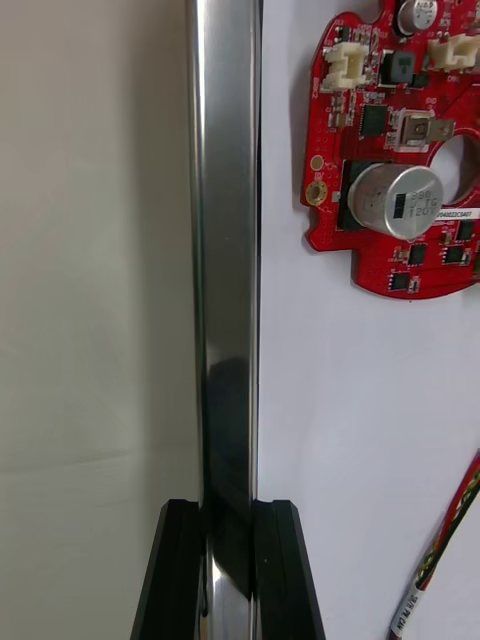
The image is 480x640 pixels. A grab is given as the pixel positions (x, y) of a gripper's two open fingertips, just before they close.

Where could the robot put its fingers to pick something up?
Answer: [[387, 272], [402, 127]]

